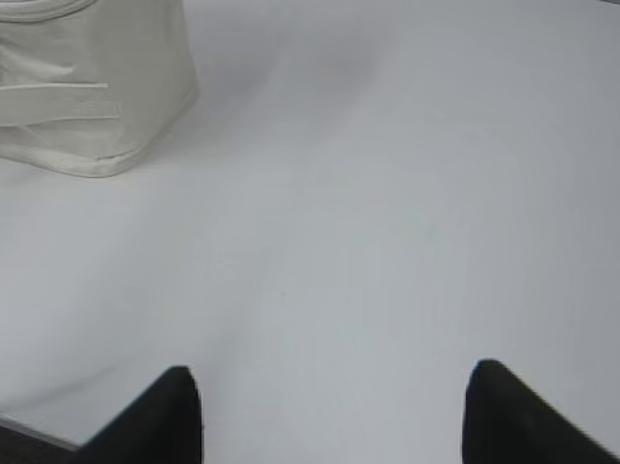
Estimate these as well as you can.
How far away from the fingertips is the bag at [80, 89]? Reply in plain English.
About 35.0 cm.
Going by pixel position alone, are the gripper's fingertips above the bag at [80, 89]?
No.
